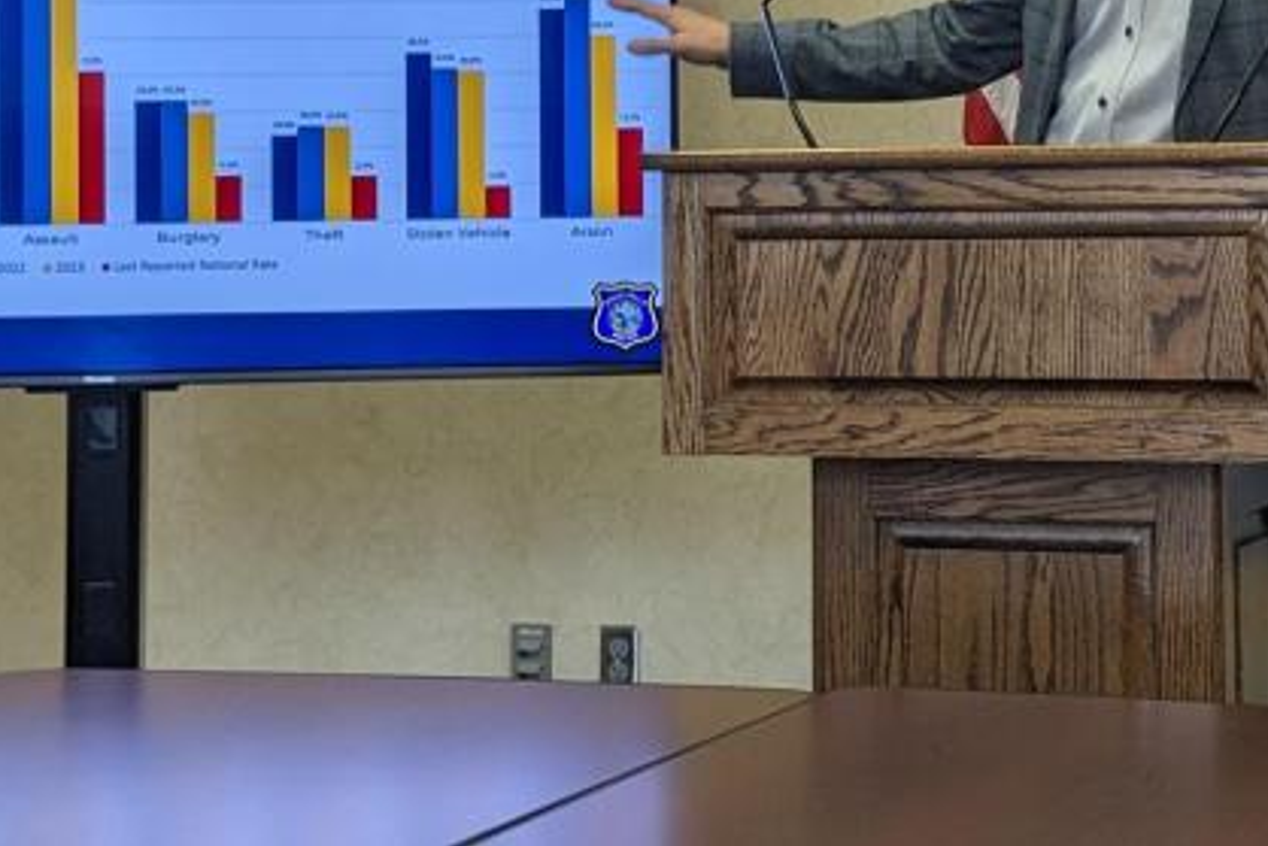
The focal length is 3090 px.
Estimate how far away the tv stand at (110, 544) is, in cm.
363.7
